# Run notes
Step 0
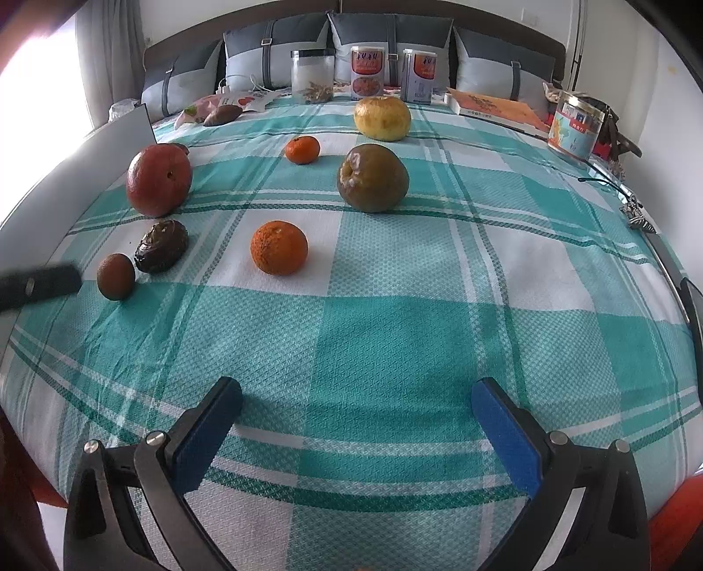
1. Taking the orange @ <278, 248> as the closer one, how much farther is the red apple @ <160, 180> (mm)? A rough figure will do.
Depth difference is 27 millimetres.
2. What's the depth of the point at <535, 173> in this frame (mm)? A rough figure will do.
I'd estimate 244 millimetres.
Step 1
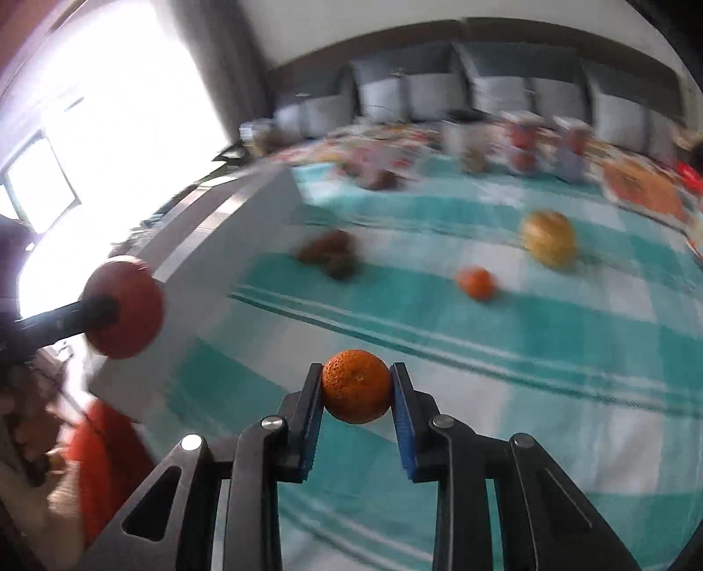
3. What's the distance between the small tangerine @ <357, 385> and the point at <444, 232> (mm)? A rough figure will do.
284 millimetres or so.
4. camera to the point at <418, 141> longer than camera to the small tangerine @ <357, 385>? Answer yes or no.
Yes.
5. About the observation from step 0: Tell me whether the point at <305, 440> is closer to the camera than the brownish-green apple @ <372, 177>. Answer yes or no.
Yes.
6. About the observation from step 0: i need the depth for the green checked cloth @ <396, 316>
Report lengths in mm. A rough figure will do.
I'd say 131 millimetres.
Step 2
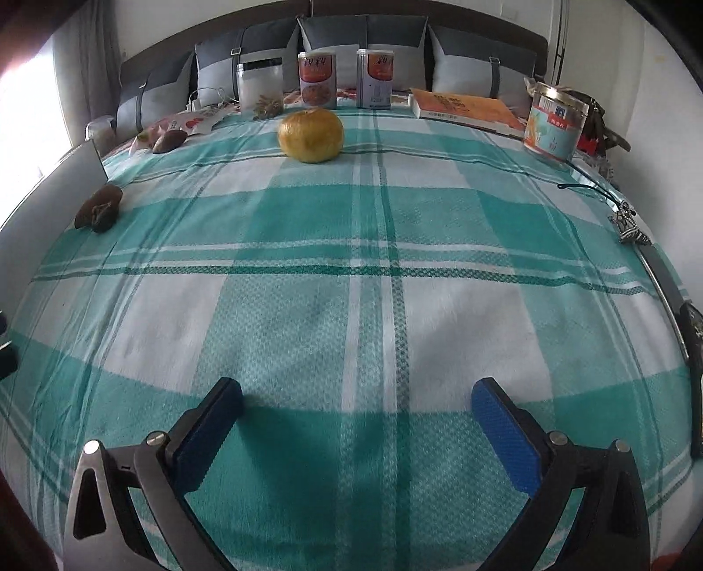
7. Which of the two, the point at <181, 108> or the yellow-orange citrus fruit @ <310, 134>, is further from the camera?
I think the point at <181, 108>.
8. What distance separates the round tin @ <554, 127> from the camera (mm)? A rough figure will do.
It's about 246 millimetres away.
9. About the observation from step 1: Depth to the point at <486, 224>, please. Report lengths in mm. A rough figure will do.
Its depth is about 323 millimetres.
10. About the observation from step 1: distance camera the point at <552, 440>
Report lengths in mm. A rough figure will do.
143 millimetres or so.
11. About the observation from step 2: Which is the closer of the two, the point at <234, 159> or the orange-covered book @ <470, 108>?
Pretty sure it's the point at <234, 159>.
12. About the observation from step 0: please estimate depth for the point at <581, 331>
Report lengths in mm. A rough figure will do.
Roughly 122 millimetres.
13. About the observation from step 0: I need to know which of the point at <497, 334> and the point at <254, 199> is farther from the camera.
The point at <254, 199> lies farther out.
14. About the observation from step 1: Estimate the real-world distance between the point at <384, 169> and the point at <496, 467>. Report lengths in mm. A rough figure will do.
About 490 millimetres.
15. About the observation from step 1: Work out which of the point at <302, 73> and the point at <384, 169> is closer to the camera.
The closer one is the point at <384, 169>.
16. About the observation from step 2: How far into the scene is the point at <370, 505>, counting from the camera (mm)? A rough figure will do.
The point at <370, 505> sits about 80 millimetres away.
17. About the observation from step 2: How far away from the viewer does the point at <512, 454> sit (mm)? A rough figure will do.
Close to 66 millimetres.
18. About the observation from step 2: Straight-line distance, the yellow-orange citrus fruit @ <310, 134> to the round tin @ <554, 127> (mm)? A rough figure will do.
Roughly 341 millimetres.
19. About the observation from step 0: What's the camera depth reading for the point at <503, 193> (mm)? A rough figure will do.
Its depth is about 208 millimetres.
